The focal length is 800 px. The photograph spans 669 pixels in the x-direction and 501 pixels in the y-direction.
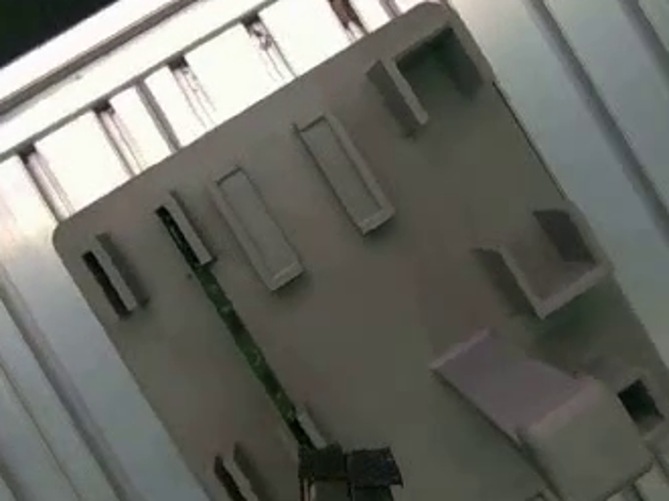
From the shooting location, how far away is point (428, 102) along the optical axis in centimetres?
36.5

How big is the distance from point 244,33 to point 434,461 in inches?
8.44

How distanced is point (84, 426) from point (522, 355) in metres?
0.200

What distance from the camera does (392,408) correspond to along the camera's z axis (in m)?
0.372

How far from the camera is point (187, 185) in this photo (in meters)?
0.357

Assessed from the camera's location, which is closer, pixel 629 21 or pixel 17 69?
pixel 17 69

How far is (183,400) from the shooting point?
364 millimetres

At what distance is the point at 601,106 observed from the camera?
1.251 feet

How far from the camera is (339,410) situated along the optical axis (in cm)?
37.0

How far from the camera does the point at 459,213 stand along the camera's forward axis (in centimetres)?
36.9

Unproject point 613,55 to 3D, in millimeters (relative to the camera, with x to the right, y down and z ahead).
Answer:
(132, -92, 379)

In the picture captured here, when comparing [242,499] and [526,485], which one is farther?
[526,485]

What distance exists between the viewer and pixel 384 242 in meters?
0.367

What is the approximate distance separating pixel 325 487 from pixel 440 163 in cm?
23.9

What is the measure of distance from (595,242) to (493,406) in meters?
0.096

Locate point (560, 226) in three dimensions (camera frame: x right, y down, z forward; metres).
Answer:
(0.097, -0.011, 0.351)

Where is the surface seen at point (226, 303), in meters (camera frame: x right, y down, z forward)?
(-0.048, 0.023, 0.359)

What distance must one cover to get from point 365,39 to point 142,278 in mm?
148

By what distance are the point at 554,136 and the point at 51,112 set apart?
0.768 ft

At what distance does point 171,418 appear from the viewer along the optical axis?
0.364 meters
